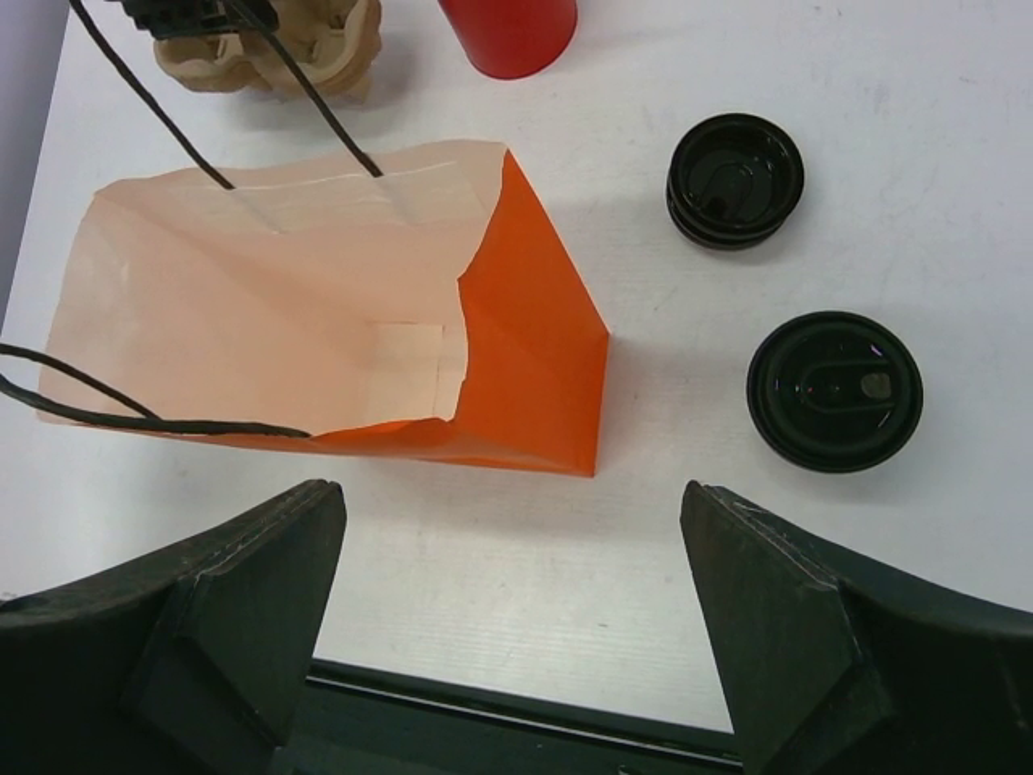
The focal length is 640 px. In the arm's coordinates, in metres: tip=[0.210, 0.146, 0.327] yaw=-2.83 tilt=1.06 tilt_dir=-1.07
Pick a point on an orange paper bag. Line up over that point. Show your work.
Orange paper bag: at (328, 307)
Where the gripper would land: (643, 481)
Offset right in the image: about -0.219 m
Offset up in the image: about 0.125 m
Image right, in the arm's axes = (cos(yaw), sin(yaw)) = (cos(-2.83), sin(-2.83)) = (-0.952, -0.307)
Image up, in the arm's axes = (-sin(yaw), cos(yaw)) = (0.307, -0.952)
Move = offset right * image right + offset up * image up = -0.219 * (-0.952, -0.307) + 0.125 * (0.307, -0.952) = (0.247, -0.052) m
New position = tip + move = (0.210, 0.146) + (0.247, -0.052) = (0.457, 0.094) m
Length of the move = sqrt(0.247^2 + (-0.052)^2) = 0.252 m
Lined up before the move (within 0.02 m)? 0.252 >= 0.02, so no
